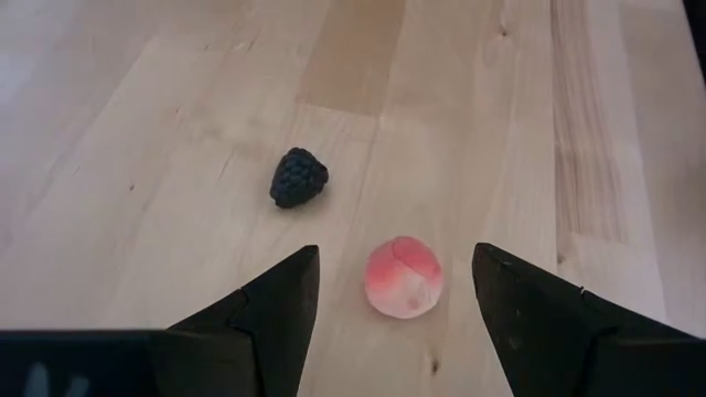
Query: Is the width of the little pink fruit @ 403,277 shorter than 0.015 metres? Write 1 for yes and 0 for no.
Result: 0
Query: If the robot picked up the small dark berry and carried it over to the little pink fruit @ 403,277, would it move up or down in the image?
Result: down
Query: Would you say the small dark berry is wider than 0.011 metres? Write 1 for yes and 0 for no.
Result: 1
